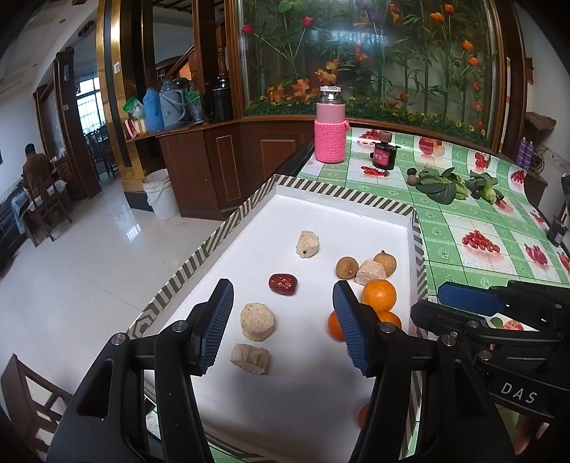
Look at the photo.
Prompt: Is the red date too wide to fit between gripper fingers opened all the way to 1 cm?
A: Yes B: No
Response: A

Prompt: The red date stays put; if you carried the dark jar there, would you move it right or left across the image?
A: left B: right
Response: A

Prompt: Destination is the dark jar. Moving the red date there: closer to the camera or farther from the camera?
A: closer B: farther
Response: B

Prompt: To get to the red date, does the pink knit-sleeved bottle need to travel up or down in the frame?
A: down B: up
Response: A

Prompt: Would you say the red date is closer to the viewer than the pink knit-sleeved bottle, or farther from the viewer?
A: farther B: closer
Response: B

Prompt: Hey, in this wrist-cam shot, is the dark jar down or up from the red date?
A: up B: down
Response: A

